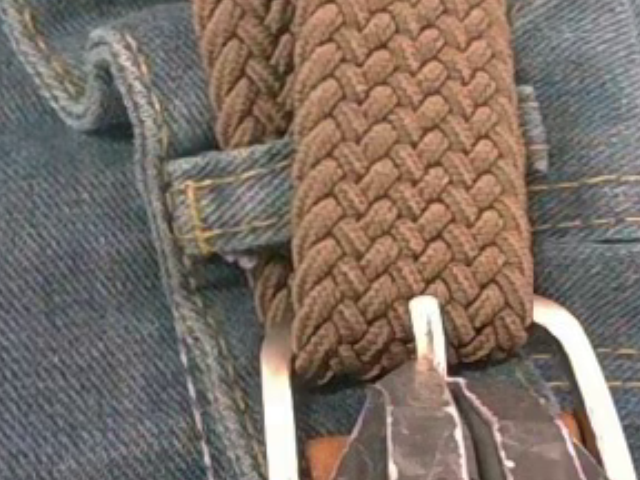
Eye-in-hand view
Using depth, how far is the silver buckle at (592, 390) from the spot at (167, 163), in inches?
2.3 in
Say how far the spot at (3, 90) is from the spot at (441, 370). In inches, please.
3.2 in
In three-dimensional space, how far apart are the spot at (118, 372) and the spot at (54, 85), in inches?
1.8 in
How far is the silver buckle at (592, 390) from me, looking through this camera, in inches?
3.7 in
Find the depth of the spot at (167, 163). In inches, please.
4.4 in
